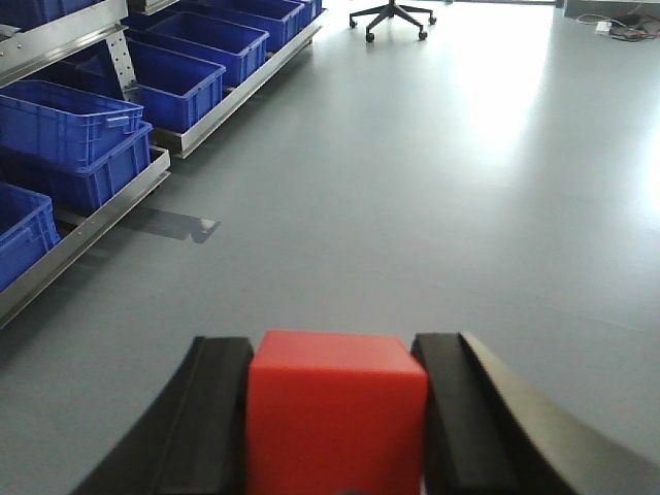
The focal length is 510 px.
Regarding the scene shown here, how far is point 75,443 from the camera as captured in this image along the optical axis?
1220 millimetres

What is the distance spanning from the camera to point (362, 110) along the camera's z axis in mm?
2618

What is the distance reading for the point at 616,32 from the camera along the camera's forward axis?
3.338 metres

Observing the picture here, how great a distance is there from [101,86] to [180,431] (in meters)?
2.142

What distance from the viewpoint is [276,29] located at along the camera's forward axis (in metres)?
2.641

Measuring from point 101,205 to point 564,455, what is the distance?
5.596ft

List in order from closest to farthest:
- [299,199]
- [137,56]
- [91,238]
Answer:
1. [91,238]
2. [299,199]
3. [137,56]

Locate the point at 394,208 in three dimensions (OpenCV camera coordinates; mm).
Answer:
(244, -79, 1918)

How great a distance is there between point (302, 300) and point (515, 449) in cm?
148.9

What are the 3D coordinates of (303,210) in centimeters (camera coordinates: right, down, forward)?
(-9.8, -7.2, 193.4)

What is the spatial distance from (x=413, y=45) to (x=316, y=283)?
2.298 meters

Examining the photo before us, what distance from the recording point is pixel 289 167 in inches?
86.41

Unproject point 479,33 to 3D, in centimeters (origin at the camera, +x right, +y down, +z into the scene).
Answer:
(101.3, -133.4, 348.4)

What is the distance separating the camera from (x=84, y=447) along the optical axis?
121.2cm

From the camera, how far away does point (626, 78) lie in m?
2.772

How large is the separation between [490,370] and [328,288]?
150.0 centimetres

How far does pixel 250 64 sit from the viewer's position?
94.01 inches

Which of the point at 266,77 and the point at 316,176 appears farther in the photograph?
the point at 266,77

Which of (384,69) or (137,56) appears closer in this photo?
(137,56)

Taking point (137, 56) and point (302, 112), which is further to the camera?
point (302, 112)

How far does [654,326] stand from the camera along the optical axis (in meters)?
1.413

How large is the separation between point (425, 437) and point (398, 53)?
11.161ft

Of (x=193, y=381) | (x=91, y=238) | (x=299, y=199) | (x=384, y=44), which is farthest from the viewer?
(x=384, y=44)
